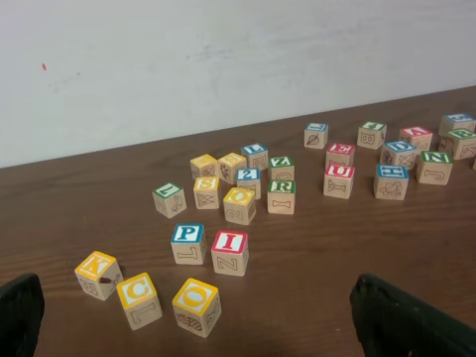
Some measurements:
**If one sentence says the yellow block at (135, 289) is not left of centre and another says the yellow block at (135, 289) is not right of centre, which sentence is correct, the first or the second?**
The second

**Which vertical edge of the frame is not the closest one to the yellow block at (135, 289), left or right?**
Right

